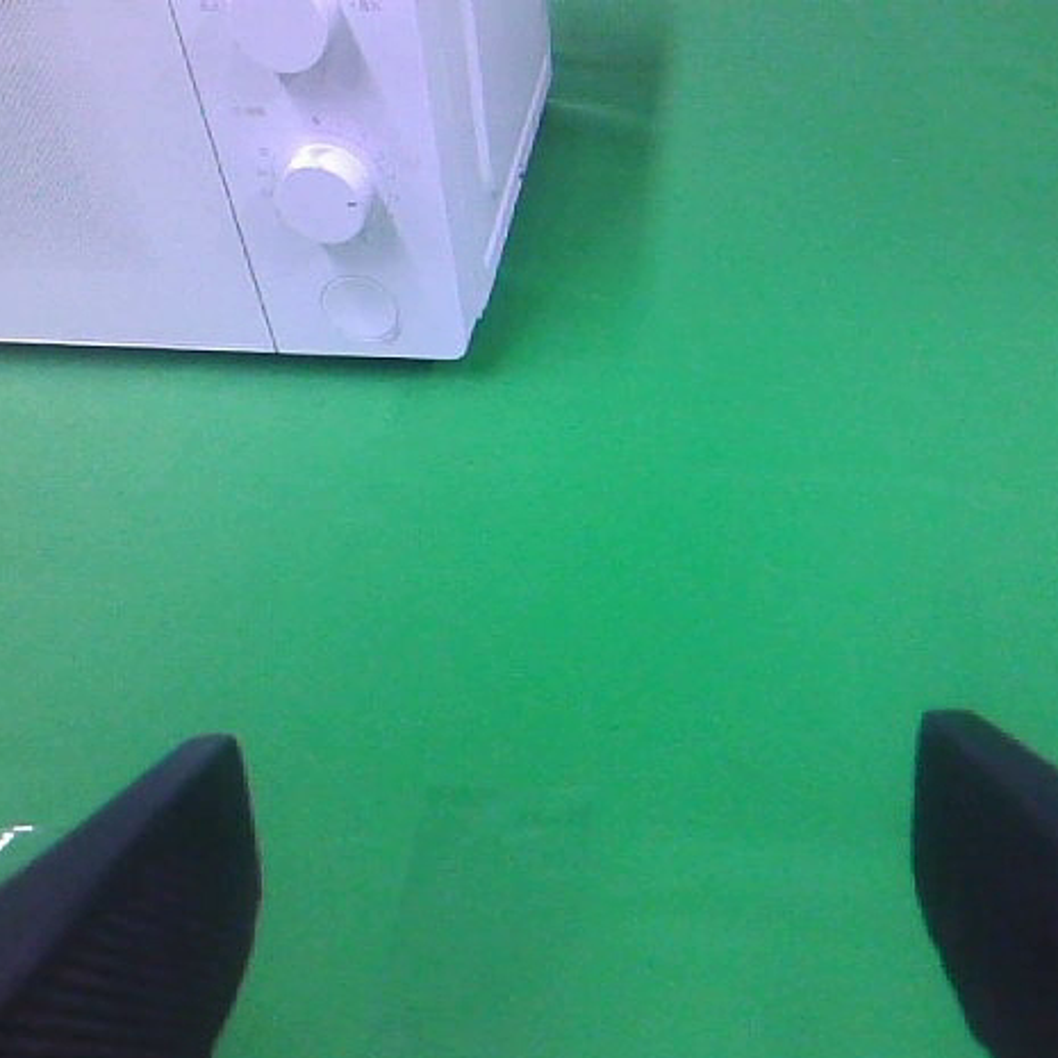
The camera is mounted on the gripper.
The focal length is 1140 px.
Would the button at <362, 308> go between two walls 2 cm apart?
no
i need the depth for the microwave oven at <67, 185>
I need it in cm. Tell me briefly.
It's about 48.8 cm away.
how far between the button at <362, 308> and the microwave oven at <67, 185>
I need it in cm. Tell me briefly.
Around 13.2 cm.
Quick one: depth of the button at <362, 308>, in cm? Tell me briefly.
I'd say 51.1 cm.
